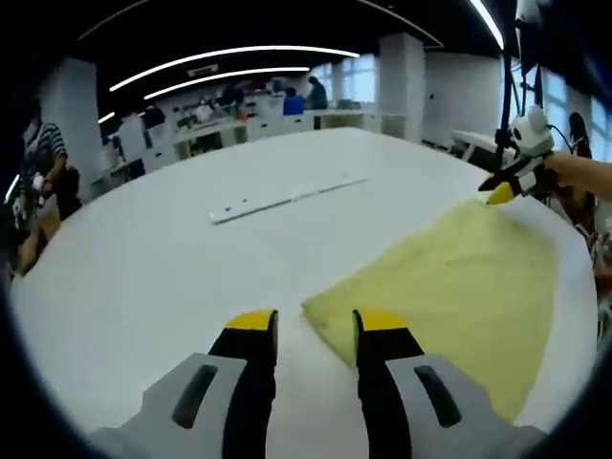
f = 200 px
Seen from the camera, the thin white strip near (287,199) lies at a depth of 32.0 centimetres.
In terms of distance to the camera, between the pale yellow garment near (449,277) and the white table near (191,268) the larger belongs to the white table.
Of point (350,316) and point (405,100), the shallower in depth is point (350,316).
Point (448,324) sits 12.9 centimetres from the camera.
